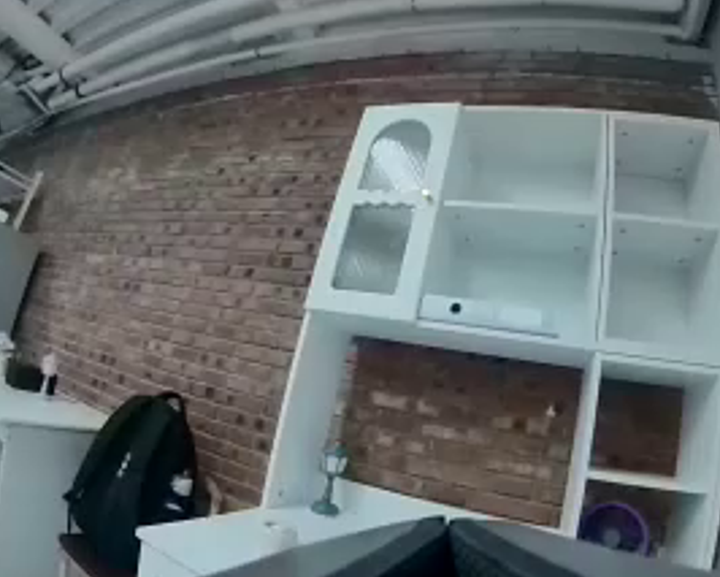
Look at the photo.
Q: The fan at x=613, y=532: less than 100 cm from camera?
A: yes
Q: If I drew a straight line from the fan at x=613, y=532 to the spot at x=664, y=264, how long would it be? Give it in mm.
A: roughly 712 mm
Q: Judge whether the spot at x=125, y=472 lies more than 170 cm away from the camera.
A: no
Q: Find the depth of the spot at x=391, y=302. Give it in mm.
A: roughly 978 mm
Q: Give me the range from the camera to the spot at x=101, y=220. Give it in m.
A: roughly 2.332 m
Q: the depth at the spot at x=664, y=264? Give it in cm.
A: roughly 91.7 cm
